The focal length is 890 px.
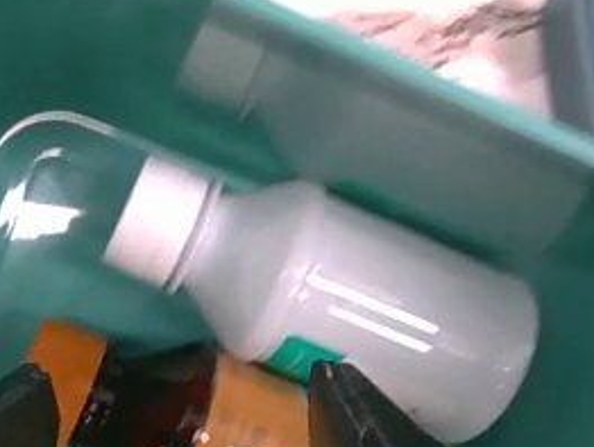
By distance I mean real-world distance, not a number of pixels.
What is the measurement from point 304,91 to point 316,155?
4.4 cm

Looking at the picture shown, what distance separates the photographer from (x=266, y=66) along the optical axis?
14.2 cm

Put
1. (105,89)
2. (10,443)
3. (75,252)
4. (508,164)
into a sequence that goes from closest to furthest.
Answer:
(10,443), (508,164), (105,89), (75,252)

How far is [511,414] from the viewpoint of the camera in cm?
22.0

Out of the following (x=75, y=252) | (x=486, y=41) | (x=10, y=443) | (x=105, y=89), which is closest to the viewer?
(x=10, y=443)

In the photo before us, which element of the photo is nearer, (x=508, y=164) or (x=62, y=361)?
(x=508, y=164)

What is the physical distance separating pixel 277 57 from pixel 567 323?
10.9 centimetres

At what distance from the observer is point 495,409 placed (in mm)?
209

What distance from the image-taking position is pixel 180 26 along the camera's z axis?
0.135 meters

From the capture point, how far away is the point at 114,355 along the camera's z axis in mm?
215

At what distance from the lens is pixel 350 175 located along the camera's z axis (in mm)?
199

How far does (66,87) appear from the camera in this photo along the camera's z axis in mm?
205

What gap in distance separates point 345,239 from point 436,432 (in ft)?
0.170

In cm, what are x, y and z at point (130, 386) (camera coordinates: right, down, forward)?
(-4.0, 3.9, 20.7)

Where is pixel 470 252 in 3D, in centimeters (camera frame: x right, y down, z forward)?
(4.3, 0.8, 22.6)

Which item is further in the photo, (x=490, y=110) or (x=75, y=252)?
(x=75, y=252)

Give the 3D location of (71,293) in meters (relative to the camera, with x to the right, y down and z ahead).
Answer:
(-0.059, 0.018, 0.228)

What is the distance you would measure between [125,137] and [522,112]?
0.129m

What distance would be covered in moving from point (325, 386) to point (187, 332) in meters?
0.108

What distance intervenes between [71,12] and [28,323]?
105 millimetres

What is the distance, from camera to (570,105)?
241mm

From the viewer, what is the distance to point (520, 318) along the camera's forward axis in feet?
0.700

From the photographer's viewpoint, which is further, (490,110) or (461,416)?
(461,416)
